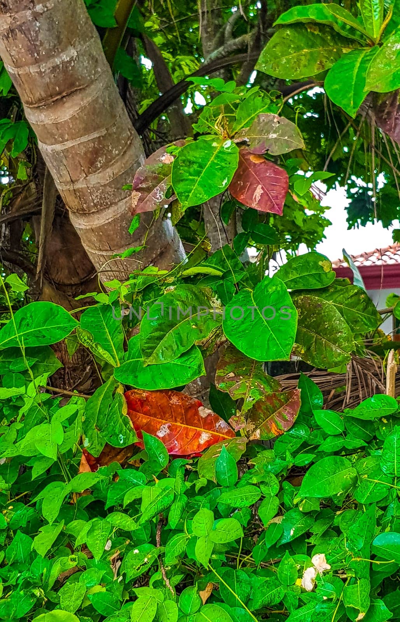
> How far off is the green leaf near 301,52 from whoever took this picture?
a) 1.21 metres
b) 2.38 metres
a) 1.21 metres
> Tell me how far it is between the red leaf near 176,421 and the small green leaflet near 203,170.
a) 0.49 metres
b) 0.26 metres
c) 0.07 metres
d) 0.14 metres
a) 0.49 metres
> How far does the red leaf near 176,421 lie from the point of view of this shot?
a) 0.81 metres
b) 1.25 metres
b) 1.25 metres
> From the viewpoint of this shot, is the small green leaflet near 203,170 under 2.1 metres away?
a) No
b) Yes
b) Yes
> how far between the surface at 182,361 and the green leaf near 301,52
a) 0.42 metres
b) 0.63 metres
b) 0.63 metres
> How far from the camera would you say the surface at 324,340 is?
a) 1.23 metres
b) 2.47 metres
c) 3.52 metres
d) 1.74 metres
a) 1.23 metres
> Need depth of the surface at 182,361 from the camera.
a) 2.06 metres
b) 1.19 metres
b) 1.19 metres
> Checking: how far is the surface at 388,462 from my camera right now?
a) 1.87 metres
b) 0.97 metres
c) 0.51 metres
b) 0.97 metres
